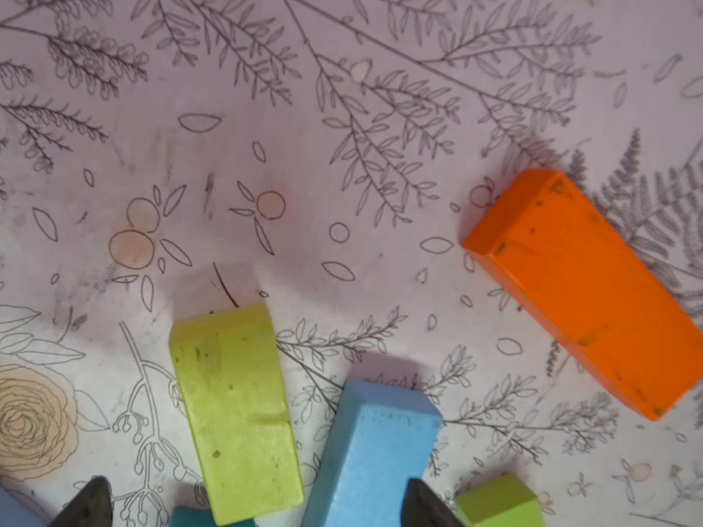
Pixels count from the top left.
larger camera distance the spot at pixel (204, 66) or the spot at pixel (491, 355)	the spot at pixel (491, 355)
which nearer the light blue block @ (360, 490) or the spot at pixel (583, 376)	the light blue block @ (360, 490)
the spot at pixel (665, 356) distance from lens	15 cm
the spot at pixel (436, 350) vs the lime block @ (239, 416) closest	the lime block @ (239, 416)
